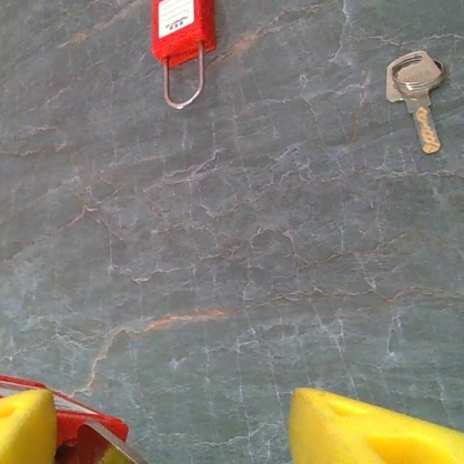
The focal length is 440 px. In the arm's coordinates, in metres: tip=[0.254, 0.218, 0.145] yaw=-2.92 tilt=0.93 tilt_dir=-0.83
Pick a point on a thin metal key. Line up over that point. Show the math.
Thin metal key: at (414, 74)
Going straight down, the gripper lands at: (331, 397)
Offset right in the picture: about 0.058 m
Offset up in the picture: about 0.147 m
Picture right, in the arm's axes = (cos(yaw), sin(yaw)) = (cos(-2.92), sin(-2.92)) = (-0.976, -0.220)
Picture up, in the arm's axes = (-sin(yaw), cos(yaw)) = (0.220, -0.976)
Move = offset right * picture right + offset up * picture up = 0.058 * (-0.976, -0.220) + 0.147 * (0.220, -0.976) = (-0.024, -0.156) m
New position = tip + move = (0.254, 0.218) + (-0.024, -0.156) = (0.230, 0.062) m
Distance to move = sqrt((-0.024)^2 + (-0.156)^2) = 0.158 m
Lined up to begin with (within 0.02 m)? 0.158 >= 0.02, so no
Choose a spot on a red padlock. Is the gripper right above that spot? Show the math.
Red padlock: at (184, 11)
Going straight down, the gripper lands at: (331, 397)
Offset right in the picture: about -0.058 m
Offset up in the picture: about 0.234 m
Picture right, in the arm's axes = (cos(yaw), sin(yaw)) = (cos(-2.92), sin(-2.92)) = (-0.976, -0.220)
Picture up, in the arm's axes = (-sin(yaw), cos(yaw)) = (0.220, -0.976)
Move = offset right * picture right + offset up * picture up = -0.058 * (-0.976, -0.220) + 0.234 * (0.220, -0.976) = (0.108, -0.216) m
New position = tip + move = (0.254, 0.218) + (0.108, -0.216) = (0.362, 0.002) m
Distance to move = sqrt(0.108^2 + (-0.216)^2) = 0.241 m
Lined up (within 0.02 m)? 0.241 >= 0.02, so no
